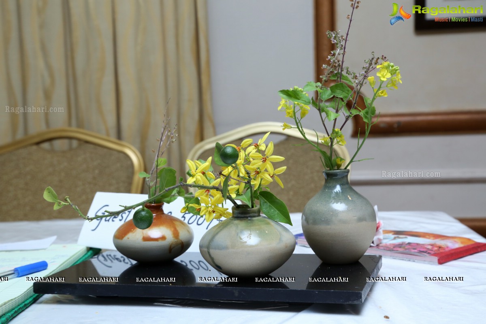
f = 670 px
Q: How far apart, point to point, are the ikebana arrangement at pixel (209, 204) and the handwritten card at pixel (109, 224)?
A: 12.7 inches
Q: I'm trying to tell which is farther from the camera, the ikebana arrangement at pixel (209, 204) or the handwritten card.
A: the handwritten card
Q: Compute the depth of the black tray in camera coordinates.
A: 32.1 inches
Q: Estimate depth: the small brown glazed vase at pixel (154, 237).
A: 35.6 inches
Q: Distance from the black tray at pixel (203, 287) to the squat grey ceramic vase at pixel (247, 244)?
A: 2.9 inches
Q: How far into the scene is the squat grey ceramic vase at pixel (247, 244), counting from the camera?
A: 32.3 inches
